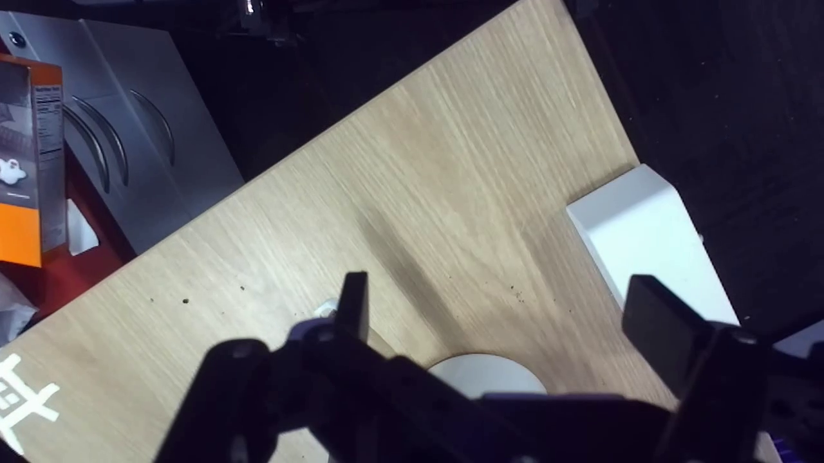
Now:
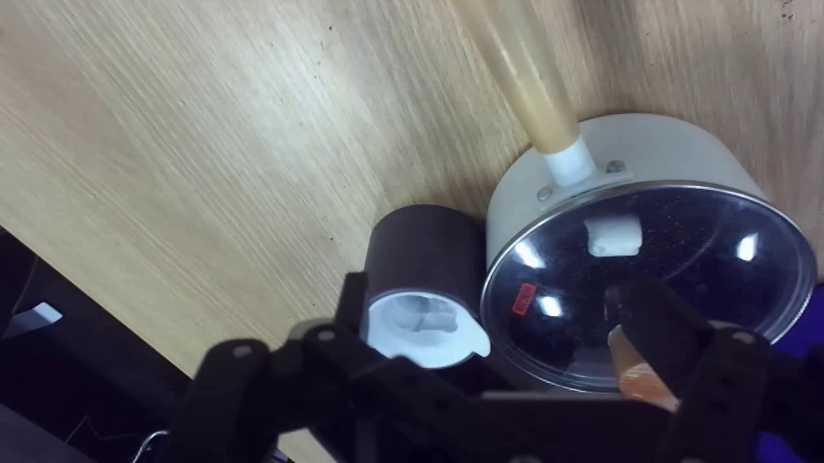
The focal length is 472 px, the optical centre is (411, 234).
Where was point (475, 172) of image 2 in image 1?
hidden
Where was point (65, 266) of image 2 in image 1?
out of view
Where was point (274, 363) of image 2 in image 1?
on the gripper
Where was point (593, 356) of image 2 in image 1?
out of view
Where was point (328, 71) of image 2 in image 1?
hidden
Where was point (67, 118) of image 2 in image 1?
[127, 403]
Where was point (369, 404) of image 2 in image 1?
on the gripper
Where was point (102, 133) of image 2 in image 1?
[149, 409]
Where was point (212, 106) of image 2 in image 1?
hidden
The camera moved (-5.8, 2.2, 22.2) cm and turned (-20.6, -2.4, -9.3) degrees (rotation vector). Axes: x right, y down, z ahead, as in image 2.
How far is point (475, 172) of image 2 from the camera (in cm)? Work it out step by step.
Match in image 1: hidden, so can't triangulate
Depth by eye ≈ 31.7 cm
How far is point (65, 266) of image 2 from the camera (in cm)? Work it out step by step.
Match in image 1: out of view, so can't triangulate
Depth by eye ≈ 43.5 cm
